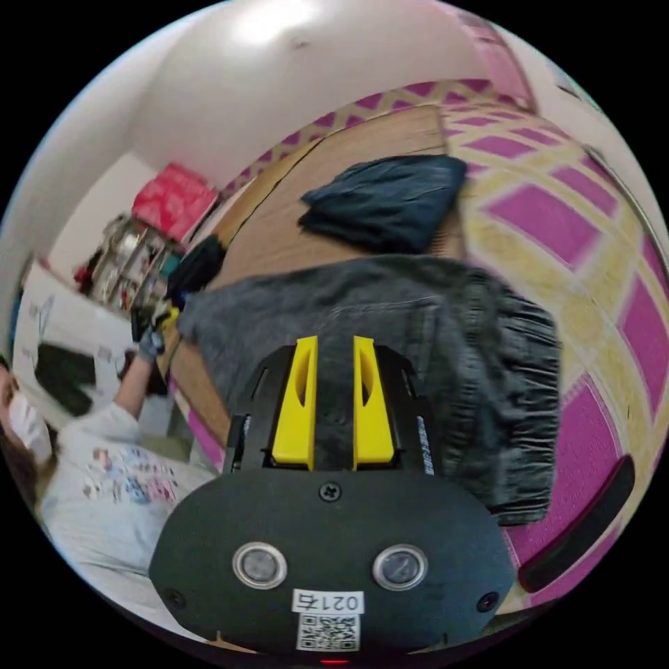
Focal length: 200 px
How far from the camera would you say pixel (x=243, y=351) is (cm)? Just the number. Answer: 41.2
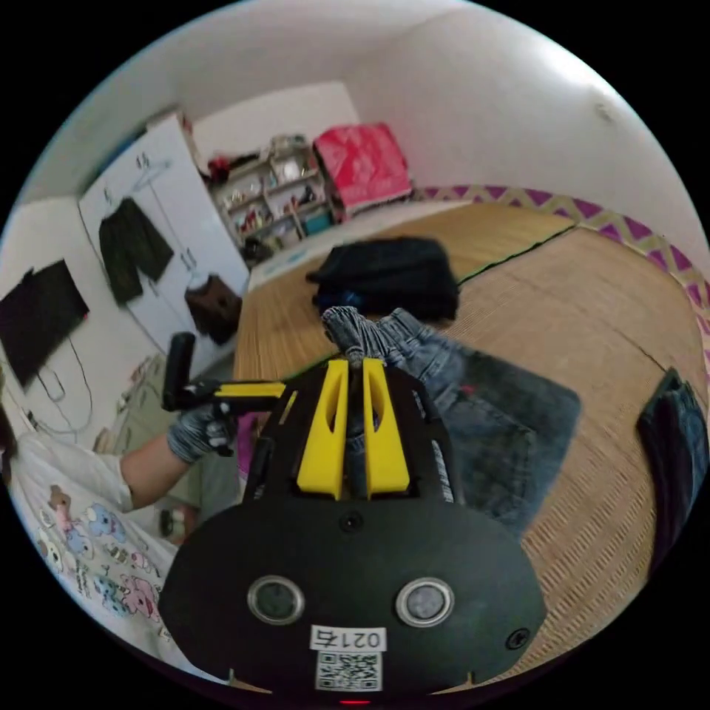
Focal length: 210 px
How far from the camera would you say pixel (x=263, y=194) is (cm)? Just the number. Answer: 195.6
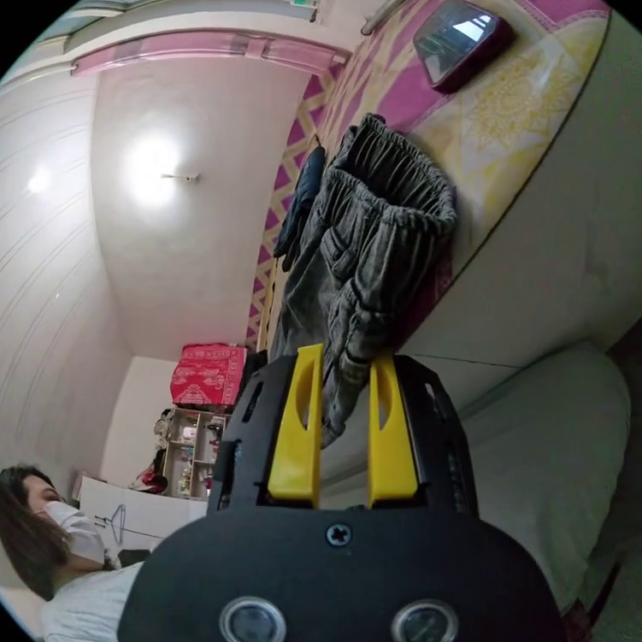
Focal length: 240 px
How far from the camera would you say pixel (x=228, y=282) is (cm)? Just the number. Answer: 305.2
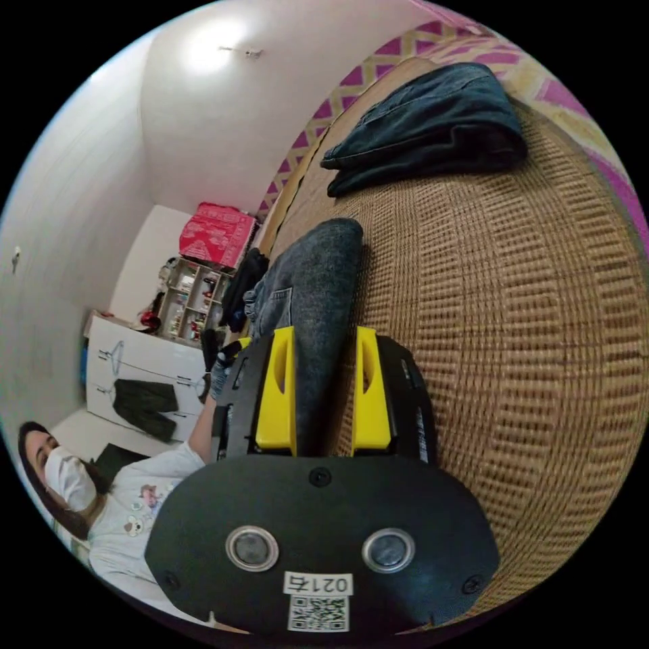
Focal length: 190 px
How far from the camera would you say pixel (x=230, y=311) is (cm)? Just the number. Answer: 100.0
